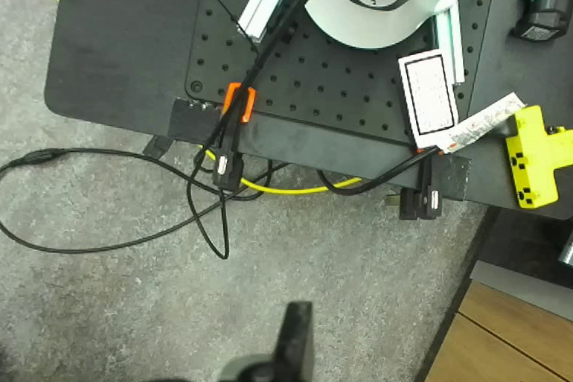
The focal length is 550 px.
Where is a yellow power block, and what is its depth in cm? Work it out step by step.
Position in the image: (542, 150)
Endpoints: (532, 208), (562, 126)
Span in pixels = sqrt((562 - 532)**2 + (208 - 126)**2) = 87 px
True span ~ 10.3 cm
Distance = focal length * true span / span in pixels = 550 * 10.3 / 87 = 65.1 cm
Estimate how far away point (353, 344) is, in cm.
141.0
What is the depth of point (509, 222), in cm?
117.2
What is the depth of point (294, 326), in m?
0.139
